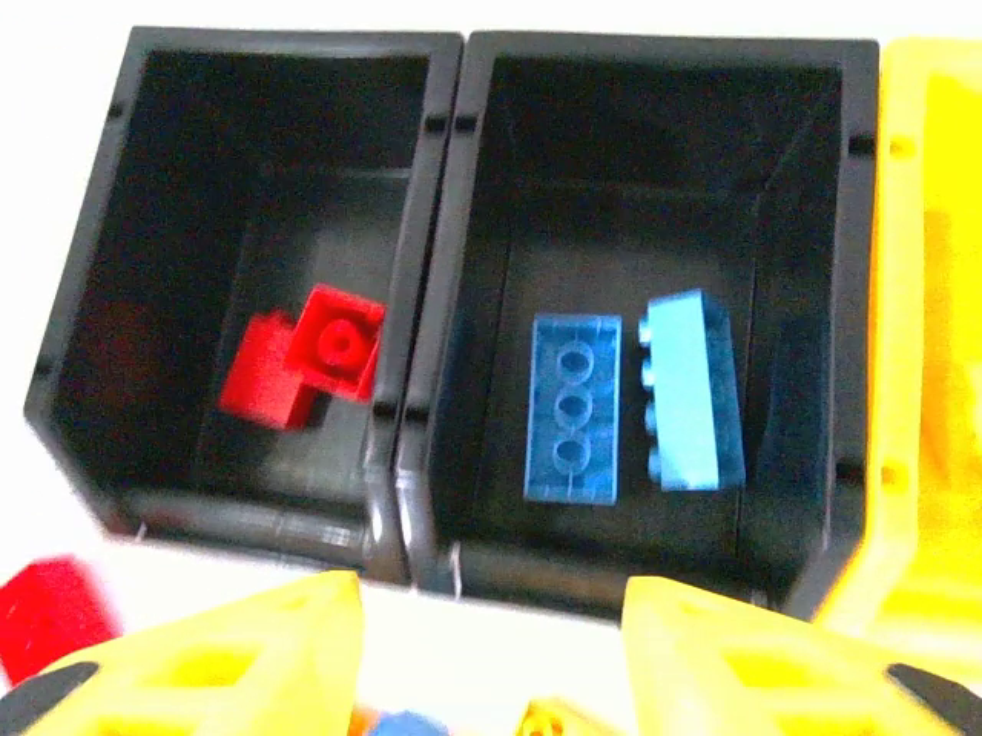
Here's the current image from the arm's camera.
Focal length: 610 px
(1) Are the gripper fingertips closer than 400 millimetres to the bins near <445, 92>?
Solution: Yes.
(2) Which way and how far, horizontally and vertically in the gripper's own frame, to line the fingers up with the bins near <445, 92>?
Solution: Left: 16 millimetres, up: 73 millimetres.
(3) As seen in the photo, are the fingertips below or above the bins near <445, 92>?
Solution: Below.
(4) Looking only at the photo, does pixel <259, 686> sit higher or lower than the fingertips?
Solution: Lower.
